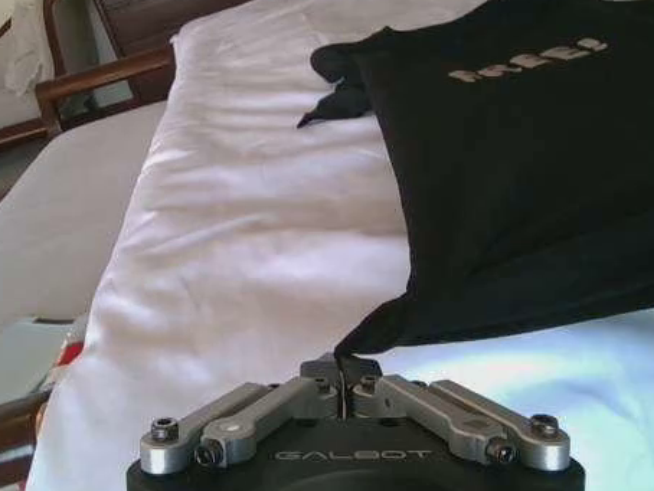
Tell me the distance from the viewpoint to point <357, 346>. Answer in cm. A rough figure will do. roughly 29 cm
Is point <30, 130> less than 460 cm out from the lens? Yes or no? yes
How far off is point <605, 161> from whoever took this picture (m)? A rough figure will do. roughly 0.38 m
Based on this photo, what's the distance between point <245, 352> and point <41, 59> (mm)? roughly 3084 mm
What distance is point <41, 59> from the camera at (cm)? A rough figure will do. roughly 285 cm
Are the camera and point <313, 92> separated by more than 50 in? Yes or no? no
